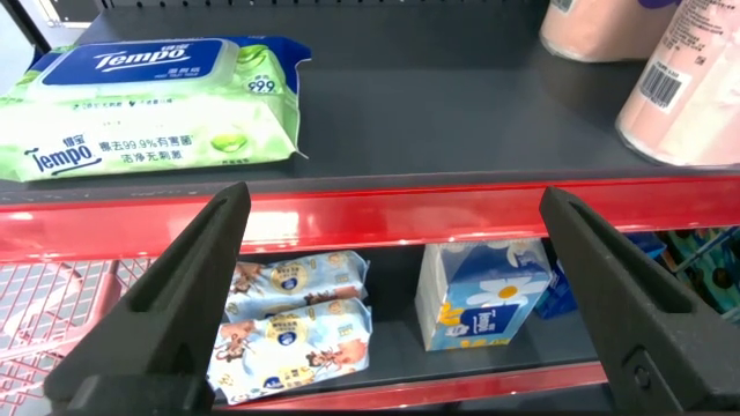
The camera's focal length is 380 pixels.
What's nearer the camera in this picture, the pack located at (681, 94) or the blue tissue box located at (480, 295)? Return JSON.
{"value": "pack"}

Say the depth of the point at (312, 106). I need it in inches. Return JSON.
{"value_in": 12.1}

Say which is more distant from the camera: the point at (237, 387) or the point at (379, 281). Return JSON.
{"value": "point at (379, 281)"}

